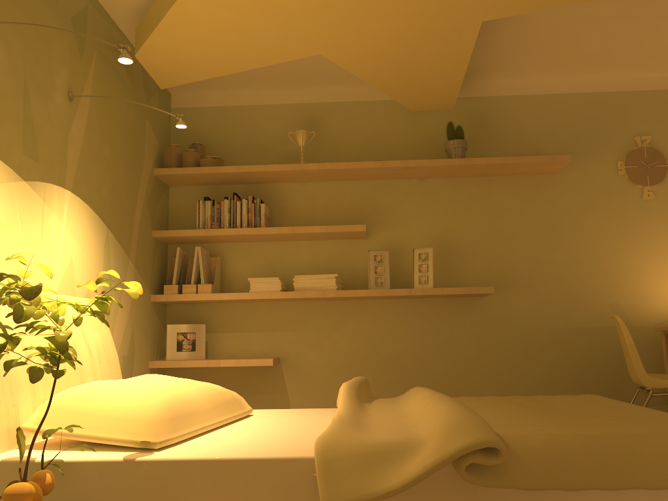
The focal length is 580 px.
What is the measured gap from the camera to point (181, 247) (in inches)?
153

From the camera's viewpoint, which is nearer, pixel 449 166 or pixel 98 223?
pixel 98 223

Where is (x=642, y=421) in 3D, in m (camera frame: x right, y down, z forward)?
(0.94, 0.52, 1.76)

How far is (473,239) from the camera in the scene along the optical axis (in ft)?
12.5

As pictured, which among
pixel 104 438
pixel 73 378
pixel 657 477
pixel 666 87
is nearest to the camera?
pixel 657 477

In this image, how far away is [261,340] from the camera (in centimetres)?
377

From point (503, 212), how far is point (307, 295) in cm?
142

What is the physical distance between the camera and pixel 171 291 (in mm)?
3571

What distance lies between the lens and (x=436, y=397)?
1950 mm

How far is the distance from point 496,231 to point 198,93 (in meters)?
2.25

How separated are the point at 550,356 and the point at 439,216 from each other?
44.7 inches

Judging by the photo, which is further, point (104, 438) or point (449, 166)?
point (449, 166)

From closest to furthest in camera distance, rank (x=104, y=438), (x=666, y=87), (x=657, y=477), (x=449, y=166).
(x=657, y=477) → (x=104, y=438) → (x=449, y=166) → (x=666, y=87)

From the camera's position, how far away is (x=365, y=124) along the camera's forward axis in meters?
3.96

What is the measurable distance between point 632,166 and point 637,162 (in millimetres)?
41

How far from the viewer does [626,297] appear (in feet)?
12.2

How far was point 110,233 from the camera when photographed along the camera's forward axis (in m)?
2.99

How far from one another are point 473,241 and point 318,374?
1.33 metres

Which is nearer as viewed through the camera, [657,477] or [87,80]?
[657,477]

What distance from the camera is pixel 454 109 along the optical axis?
155 inches

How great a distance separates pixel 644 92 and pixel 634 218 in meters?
0.87

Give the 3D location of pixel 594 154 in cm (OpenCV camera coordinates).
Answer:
(174, -64, 386)

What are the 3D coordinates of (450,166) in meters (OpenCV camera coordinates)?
(0.73, -0.52, 3.62)
